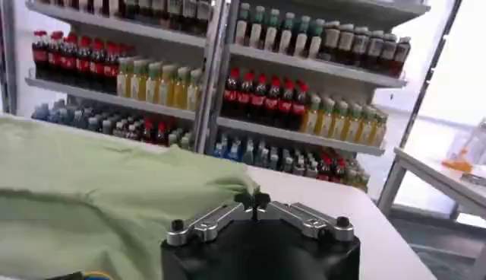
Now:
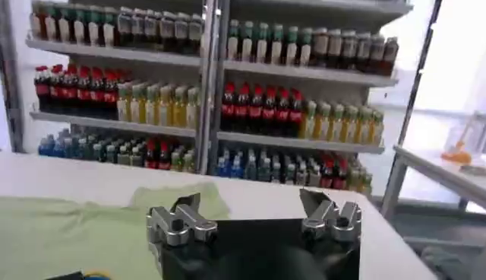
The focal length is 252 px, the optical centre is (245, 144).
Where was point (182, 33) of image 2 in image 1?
[190, 10]
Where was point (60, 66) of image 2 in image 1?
[60, 33]
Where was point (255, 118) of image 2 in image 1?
[257, 107]
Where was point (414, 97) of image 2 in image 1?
[420, 102]
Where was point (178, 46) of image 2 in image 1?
[185, 24]
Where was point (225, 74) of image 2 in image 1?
[231, 58]
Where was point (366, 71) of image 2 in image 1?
[374, 69]
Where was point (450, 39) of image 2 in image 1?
[462, 47]
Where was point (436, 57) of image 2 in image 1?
[445, 64]
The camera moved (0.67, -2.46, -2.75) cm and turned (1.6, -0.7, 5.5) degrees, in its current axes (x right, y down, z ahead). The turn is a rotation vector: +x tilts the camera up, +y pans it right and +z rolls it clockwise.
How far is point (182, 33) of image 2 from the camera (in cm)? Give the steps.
Same point in image 1: (190, 10)
Lens distortion: small
Corrected for the turn = (190, 10) rotated by (-1.6, 0.7, -5.5) degrees = (182, 25)
Parallax in y = 25 - 33 = -8 px, too small to triangulate
Depth ≈ 125.8 cm
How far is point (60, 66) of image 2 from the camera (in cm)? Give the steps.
Same point in image 1: (60, 33)
Lens distortion: small
Corrected for the turn = (60, 33) rotated by (-1.6, 0.7, -5.5) degrees = (57, 60)
Parallax in y = 60 - 66 = -6 px, too small to triangulate
Depth ≈ 138.1 cm
